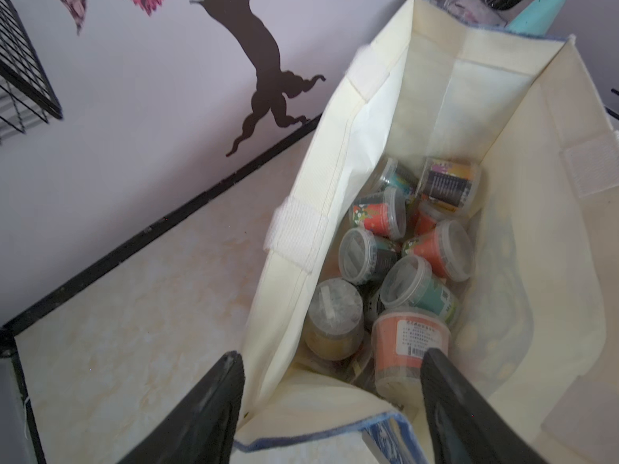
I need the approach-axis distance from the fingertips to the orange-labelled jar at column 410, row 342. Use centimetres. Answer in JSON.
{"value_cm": 11.4}
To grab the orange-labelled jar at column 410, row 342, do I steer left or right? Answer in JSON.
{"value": "right"}
